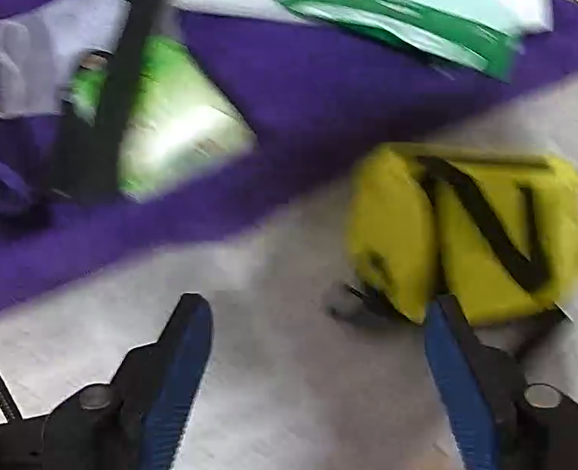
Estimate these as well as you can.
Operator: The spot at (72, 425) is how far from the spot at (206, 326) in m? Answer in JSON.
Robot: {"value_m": 0.051}
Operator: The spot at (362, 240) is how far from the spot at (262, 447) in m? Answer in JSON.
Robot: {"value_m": 0.086}
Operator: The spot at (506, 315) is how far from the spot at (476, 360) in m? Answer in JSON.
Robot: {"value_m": 0.094}
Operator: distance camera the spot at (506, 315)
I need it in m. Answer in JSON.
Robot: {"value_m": 0.169}
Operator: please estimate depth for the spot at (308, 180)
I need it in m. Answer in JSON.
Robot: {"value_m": 0.188}
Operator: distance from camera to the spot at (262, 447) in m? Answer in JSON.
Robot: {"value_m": 0.156}
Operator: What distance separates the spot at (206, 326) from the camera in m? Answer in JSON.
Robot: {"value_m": 0.119}
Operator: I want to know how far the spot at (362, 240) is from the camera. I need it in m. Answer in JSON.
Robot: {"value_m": 0.180}
